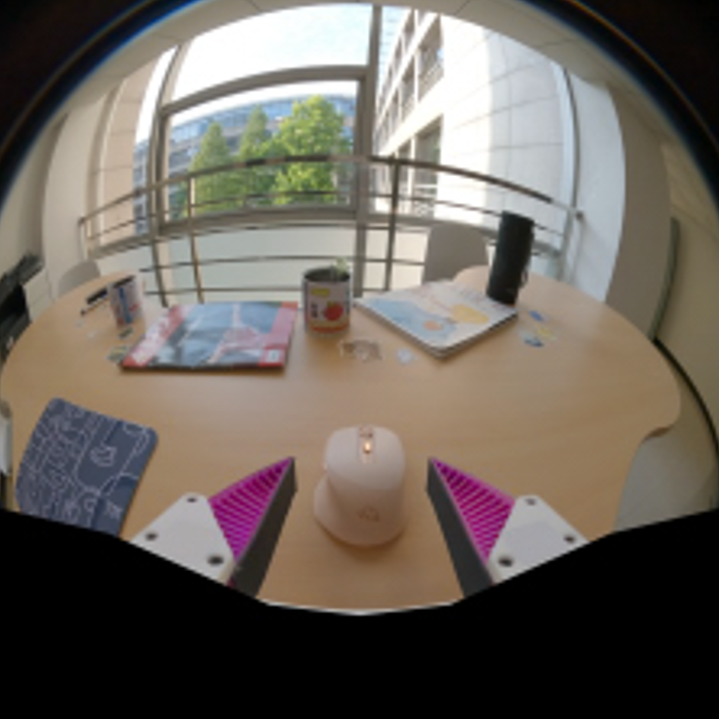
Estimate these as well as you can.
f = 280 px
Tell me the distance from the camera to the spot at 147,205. ~1.36 m
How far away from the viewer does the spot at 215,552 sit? ~0.06 m
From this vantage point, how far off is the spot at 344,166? ~1.41 m
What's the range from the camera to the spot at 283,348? ~0.37 m
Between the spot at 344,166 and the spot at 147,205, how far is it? ~1.46 m
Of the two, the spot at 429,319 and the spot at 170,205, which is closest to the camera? the spot at 429,319
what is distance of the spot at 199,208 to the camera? ~1.46 m
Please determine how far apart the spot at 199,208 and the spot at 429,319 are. ~1.81 m
